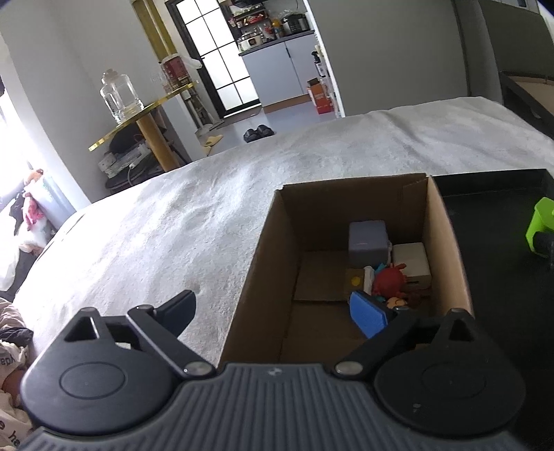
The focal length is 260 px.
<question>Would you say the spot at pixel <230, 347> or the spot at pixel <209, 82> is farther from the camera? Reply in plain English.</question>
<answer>The spot at pixel <209, 82> lies farther out.</answer>
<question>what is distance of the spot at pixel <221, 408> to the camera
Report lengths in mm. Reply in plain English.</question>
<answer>The depth is 45 mm.</answer>
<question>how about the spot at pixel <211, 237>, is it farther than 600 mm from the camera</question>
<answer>no</answer>
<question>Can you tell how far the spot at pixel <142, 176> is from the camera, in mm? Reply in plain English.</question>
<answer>Estimated at 1260 mm.</answer>
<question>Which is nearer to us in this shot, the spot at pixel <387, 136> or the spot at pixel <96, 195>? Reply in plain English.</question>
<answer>The spot at pixel <387, 136>, by the look of it.</answer>
